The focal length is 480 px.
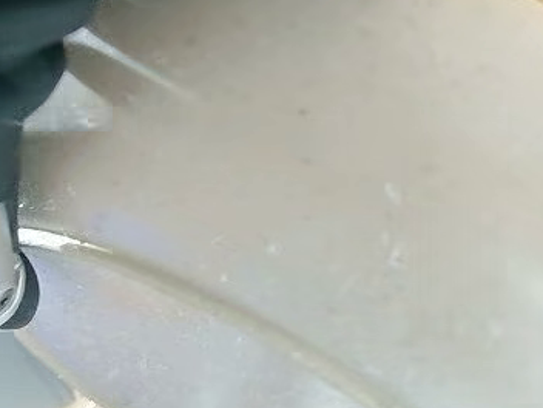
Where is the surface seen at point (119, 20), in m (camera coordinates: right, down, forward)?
(-0.022, -0.027, 0.070)

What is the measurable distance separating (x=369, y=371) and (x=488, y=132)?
0.134ft

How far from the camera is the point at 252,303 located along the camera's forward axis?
0.263ft

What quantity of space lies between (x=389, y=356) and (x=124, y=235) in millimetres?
47

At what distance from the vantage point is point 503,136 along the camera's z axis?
7.0 centimetres

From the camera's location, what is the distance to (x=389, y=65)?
67 millimetres

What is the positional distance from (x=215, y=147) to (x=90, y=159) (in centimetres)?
2.4

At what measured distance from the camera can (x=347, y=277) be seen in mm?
76

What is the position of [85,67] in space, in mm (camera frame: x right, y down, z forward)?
(-29, -21, 73)

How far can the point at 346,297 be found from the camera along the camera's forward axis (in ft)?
0.256

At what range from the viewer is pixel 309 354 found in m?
0.082

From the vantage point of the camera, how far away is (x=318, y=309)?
3.13 inches

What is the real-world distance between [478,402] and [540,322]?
1.8cm

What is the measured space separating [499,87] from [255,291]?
44mm

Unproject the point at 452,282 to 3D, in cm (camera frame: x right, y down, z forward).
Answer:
(2.5, 1.1, 7.4)

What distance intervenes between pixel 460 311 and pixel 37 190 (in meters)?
0.072

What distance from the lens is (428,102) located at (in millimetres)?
68

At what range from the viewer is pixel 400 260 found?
0.074 meters
